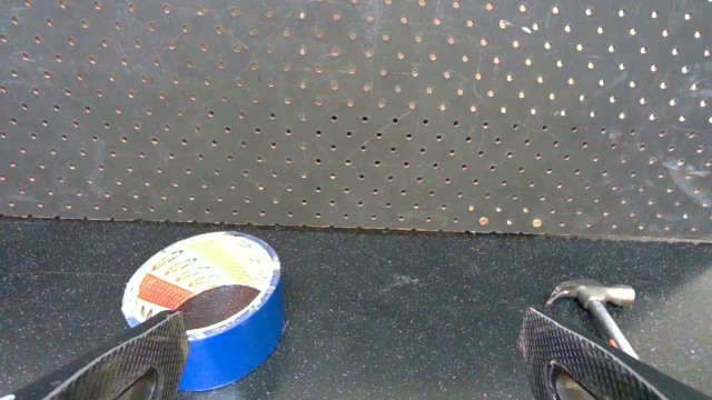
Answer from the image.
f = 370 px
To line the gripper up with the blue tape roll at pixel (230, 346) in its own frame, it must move 0.09 metres down.
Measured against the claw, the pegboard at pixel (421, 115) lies right.
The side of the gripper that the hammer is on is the right.
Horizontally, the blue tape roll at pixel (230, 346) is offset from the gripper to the left.
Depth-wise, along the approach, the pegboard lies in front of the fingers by 0.23 metres.
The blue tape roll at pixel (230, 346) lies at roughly 0.20 metres from the camera.
